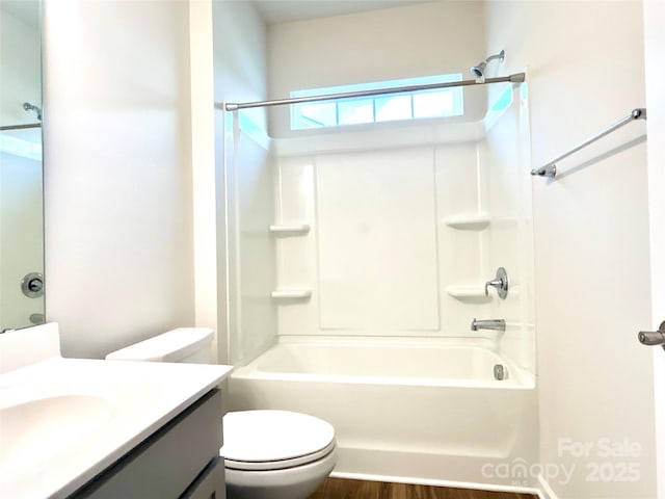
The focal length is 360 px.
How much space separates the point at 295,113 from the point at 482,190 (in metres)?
1.43

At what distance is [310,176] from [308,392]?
1475 millimetres

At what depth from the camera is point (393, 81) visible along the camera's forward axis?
8.32 ft

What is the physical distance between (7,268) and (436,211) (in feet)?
7.06

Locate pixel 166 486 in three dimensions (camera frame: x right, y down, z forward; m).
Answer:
(-0.31, 0.44, 0.67)

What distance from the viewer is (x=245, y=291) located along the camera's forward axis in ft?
6.84

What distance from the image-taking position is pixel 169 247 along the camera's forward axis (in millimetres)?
1597

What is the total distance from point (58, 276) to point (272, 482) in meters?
0.92

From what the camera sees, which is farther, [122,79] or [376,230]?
[376,230]

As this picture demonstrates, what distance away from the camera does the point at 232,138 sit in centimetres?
196

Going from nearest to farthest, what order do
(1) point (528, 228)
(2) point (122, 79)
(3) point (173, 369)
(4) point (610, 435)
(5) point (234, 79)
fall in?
(3) point (173, 369)
(4) point (610, 435)
(2) point (122, 79)
(1) point (528, 228)
(5) point (234, 79)

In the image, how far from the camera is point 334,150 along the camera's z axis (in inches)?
99.1

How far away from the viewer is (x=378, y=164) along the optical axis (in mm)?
2475

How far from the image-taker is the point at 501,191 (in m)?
2.05

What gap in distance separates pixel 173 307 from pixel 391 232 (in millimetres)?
1455

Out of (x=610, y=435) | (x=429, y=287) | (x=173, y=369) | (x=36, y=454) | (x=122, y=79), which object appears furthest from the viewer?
(x=429, y=287)

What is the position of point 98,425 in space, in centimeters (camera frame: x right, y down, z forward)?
(-41, 31, 62)

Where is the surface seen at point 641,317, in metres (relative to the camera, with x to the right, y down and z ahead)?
(0.80, 0.18, 0.92)

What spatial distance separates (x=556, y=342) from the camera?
4.68 feet

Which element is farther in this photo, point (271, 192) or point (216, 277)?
point (271, 192)

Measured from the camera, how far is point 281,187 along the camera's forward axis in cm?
260

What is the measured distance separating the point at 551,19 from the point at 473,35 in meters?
1.15
